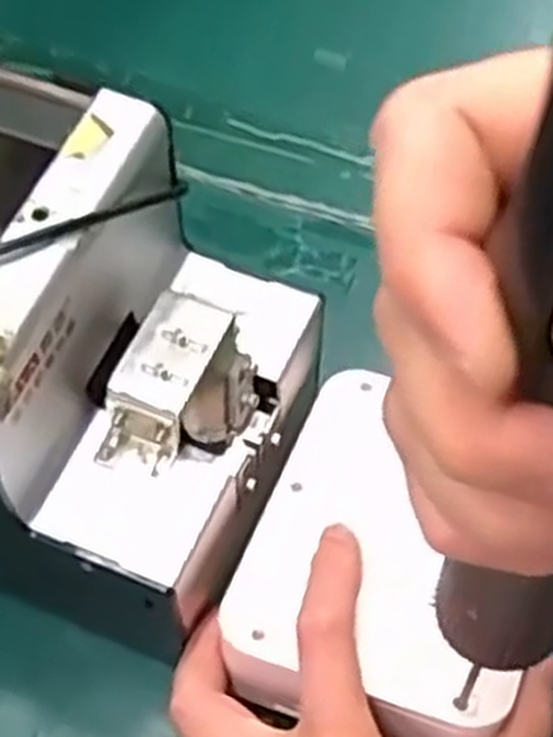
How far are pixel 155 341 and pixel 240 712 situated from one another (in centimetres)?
12.3

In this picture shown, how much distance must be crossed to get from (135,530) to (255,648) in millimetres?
55

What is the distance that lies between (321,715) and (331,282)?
0.236m

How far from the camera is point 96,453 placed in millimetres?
347

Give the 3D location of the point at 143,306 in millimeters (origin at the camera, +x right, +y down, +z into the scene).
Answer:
(-47, -21, 372)

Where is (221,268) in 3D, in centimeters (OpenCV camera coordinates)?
(-2.0, -3.5, 38.8)

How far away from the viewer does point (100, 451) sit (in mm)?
347

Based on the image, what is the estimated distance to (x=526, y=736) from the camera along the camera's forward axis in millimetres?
332

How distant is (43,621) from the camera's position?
1.286 ft

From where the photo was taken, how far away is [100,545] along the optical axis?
33.0 centimetres

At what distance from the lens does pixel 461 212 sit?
169mm

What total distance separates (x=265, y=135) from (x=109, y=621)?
26.0 centimetres

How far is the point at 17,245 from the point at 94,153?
0.136 feet

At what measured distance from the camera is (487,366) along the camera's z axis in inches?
6.51

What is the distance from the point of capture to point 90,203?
321 mm

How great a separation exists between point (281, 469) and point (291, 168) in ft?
0.648

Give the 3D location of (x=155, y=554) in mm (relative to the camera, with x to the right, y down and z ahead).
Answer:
(-39, 59, 329)

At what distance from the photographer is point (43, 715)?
37.5 centimetres

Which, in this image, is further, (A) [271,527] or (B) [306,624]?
(A) [271,527]
